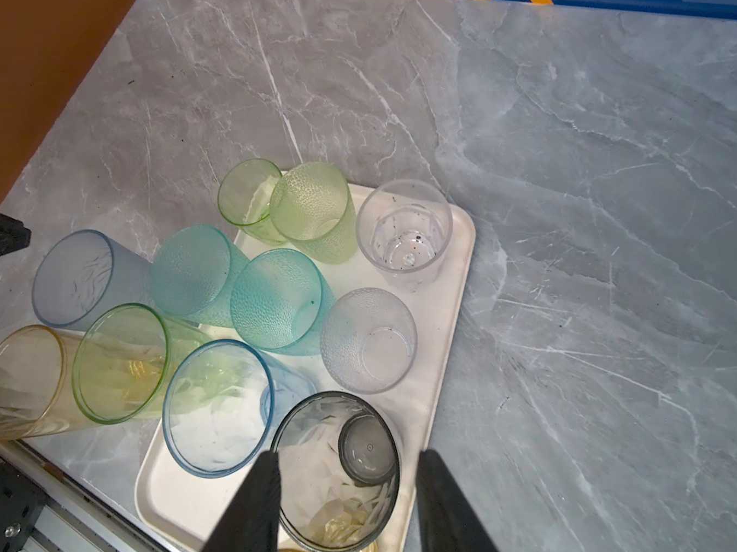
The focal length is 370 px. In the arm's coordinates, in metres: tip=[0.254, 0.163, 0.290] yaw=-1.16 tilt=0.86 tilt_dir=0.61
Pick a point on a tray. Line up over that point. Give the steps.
Tray: at (182, 503)
Spot straight below the gripper: (416, 428)
Gap right in the image ≈ -0.237 m
Gap up in the image ≈ -0.065 m
Image right, in the arm's axes = (cos(yaw), sin(yaw)) = (cos(-1.16), sin(-1.16)) = (0.399, -0.917)
Image up, in the arm's axes = (-sin(yaw), cos(yaw)) = (0.917, 0.399)
Move = gap right × image right + gap up × image up = -0.237 × (0.399, -0.917) + (-0.065) × (0.917, 0.399) = (-0.154, 0.191) m
Target = tip + move = (0.254, 0.163) + (-0.154, 0.191) = (0.100, 0.354) m
Distance to move = √((-0.154)² + 0.191²) = 0.245 m
Lined up before the move (within 0.02 m)? 0.245 ≥ 0.02, so no
